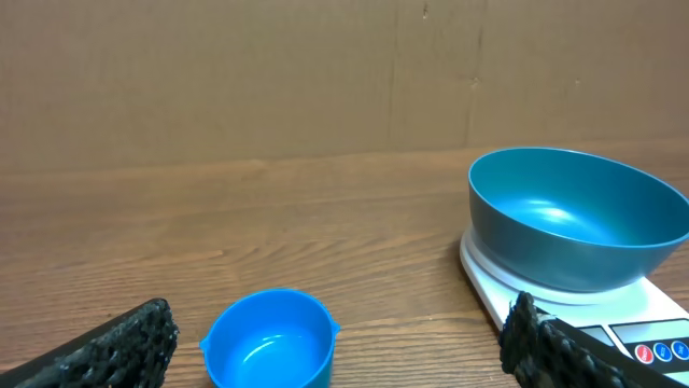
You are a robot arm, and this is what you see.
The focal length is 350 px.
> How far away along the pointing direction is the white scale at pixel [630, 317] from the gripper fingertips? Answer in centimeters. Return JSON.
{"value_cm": 13.6}
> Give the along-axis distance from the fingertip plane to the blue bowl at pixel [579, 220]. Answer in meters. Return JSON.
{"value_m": 0.238}
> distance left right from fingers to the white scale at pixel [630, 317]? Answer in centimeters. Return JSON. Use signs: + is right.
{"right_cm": 22.9}
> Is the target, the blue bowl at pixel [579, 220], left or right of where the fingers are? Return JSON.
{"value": "right"}
